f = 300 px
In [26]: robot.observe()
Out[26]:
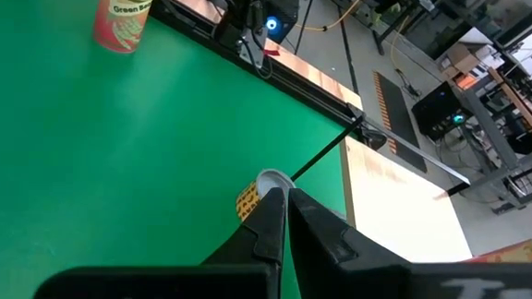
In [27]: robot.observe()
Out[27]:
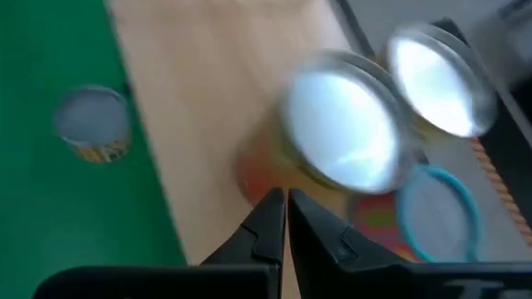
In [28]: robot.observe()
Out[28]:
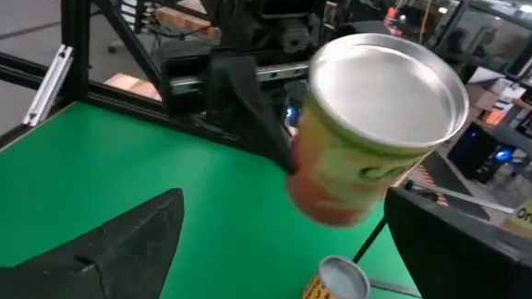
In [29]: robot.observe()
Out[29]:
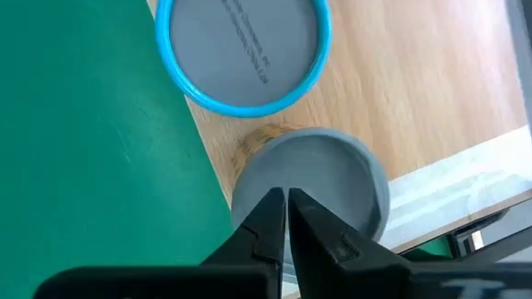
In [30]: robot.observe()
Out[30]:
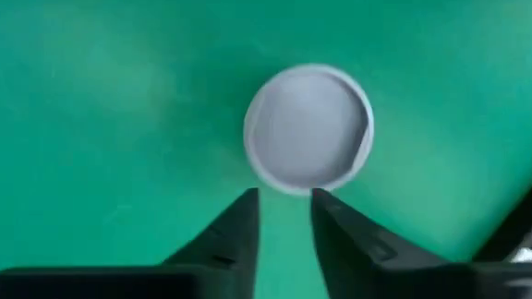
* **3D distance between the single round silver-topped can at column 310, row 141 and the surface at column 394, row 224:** 0.3 ft.
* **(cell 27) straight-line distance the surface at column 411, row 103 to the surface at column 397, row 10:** 6.8 ft.
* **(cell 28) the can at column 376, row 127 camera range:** 0.4 ft.
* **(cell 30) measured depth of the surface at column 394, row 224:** 0.7 ft.
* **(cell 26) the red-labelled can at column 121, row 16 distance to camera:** 1.4 ft.
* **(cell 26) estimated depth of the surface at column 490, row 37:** 13.6 ft.
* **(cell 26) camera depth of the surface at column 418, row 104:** 11.5 ft.
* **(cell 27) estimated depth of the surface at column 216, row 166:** 0.7 ft.
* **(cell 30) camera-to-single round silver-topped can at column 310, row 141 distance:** 0.5 ft.
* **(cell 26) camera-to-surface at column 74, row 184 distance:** 1.0 ft.
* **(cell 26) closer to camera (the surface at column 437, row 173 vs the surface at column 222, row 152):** The surface at column 222, row 152.
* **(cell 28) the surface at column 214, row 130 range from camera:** 2.0 ft.
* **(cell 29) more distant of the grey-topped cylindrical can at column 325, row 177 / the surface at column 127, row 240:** The surface at column 127, row 240.
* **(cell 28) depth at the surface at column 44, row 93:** 1.6 ft.
